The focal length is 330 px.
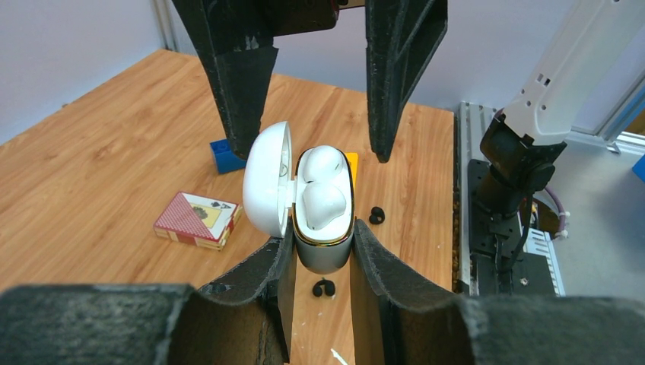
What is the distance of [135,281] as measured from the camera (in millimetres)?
378

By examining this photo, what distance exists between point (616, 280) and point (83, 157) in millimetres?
791

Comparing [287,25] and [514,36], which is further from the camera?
[514,36]

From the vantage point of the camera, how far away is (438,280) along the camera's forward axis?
41.3 centimetres

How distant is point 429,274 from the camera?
1.374ft

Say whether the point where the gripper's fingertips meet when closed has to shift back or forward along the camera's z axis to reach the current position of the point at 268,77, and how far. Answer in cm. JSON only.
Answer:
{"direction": "forward", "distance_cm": 2.6}

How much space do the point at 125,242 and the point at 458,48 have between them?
677mm

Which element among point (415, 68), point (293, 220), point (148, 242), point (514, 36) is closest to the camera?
point (293, 220)

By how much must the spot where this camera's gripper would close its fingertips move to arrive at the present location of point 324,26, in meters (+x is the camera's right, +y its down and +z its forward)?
(-0.001, -0.102, 0.025)

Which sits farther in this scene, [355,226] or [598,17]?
[598,17]

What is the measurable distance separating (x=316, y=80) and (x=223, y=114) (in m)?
0.680

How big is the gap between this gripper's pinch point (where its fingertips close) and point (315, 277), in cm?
27.0

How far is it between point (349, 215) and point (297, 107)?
22.64 inches

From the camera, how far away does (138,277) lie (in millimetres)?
382

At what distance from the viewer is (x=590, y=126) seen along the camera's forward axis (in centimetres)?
67.8

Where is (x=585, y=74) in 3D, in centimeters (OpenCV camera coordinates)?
(26.3, -11.4, 33.3)

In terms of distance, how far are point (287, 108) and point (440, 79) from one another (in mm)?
340

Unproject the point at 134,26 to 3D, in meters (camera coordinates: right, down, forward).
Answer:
(-0.432, -0.355, 0.723)

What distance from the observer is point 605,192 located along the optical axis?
558 mm

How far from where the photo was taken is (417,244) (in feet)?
1.475

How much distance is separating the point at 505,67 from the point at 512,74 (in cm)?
2.1

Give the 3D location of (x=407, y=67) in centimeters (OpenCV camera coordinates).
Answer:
(3.6, -5.4, 14.9)

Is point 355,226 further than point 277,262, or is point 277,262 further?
point 355,226

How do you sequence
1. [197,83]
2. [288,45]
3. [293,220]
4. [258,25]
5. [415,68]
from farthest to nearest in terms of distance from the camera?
1. [288,45]
2. [197,83]
3. [258,25]
4. [415,68]
5. [293,220]

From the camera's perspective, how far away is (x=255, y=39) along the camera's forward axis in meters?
0.165

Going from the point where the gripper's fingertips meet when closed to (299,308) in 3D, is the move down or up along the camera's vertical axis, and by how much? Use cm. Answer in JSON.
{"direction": "down", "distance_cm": 12.2}

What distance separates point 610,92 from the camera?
63.0 cm
